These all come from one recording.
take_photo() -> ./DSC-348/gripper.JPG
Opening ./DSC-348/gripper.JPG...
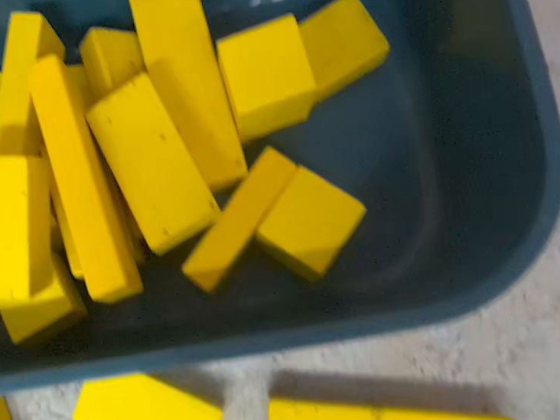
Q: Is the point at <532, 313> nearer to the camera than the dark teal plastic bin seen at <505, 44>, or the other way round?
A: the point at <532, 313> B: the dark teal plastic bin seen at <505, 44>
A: B
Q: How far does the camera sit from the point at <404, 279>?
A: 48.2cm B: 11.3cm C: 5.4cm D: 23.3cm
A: D
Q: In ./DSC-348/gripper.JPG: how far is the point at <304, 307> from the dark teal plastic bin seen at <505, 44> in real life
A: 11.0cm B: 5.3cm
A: A
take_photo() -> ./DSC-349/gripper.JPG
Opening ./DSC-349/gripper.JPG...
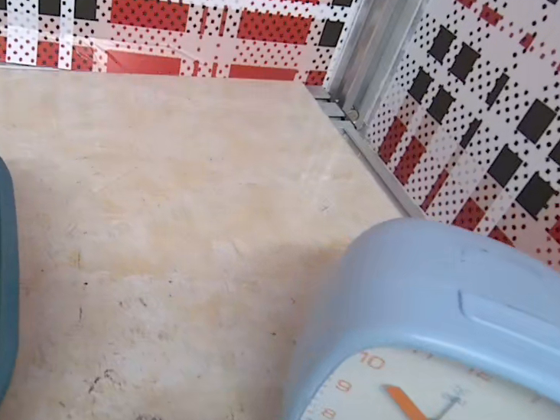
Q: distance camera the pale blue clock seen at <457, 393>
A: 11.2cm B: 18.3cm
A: B
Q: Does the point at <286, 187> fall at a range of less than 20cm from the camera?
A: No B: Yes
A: A
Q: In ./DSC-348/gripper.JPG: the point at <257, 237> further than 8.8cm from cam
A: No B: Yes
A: B
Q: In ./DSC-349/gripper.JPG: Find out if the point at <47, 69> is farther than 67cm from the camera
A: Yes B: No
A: B
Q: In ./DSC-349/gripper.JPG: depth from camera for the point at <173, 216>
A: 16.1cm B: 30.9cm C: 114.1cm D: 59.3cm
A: B
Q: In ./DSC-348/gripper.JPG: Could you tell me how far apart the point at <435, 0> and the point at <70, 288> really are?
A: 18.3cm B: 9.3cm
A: A
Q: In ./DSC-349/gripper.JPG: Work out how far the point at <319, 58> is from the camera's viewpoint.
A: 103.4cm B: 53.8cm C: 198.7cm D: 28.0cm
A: B
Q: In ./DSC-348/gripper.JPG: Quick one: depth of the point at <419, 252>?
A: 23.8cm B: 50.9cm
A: A
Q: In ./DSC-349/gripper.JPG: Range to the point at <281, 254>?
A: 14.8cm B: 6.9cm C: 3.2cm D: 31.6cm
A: D
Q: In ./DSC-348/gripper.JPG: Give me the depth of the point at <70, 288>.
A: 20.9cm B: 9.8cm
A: A
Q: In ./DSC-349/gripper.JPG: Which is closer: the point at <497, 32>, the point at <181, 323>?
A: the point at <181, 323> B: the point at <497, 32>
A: A
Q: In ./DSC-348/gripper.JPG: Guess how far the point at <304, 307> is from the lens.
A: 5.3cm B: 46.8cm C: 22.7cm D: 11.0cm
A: C
